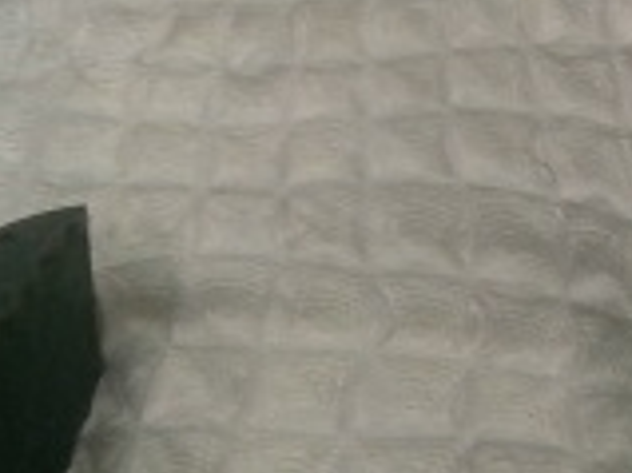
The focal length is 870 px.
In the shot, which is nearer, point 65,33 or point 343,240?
point 343,240

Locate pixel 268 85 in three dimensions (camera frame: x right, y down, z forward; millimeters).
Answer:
(-7, -22, 127)

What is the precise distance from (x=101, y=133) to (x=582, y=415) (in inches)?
2.94

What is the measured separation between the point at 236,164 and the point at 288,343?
0.030m

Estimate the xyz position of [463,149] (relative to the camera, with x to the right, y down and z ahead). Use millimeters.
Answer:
(19, -11, 110)

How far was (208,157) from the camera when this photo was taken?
118 millimetres

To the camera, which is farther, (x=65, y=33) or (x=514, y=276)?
(x=65, y=33)

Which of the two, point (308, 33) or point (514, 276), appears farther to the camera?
point (308, 33)

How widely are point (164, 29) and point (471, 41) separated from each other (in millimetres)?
50

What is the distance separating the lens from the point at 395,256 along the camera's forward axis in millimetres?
103

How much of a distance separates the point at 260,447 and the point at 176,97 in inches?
2.31

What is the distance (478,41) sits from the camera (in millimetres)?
123

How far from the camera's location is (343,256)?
10.4cm

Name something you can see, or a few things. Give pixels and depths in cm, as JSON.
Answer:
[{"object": "cloth", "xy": [415, 77], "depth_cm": 12.2}]

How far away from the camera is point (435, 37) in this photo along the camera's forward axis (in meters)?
0.126

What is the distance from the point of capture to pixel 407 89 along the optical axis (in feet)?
0.395

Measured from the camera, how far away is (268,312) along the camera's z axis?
0.099 metres

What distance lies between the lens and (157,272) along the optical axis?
0.104 meters
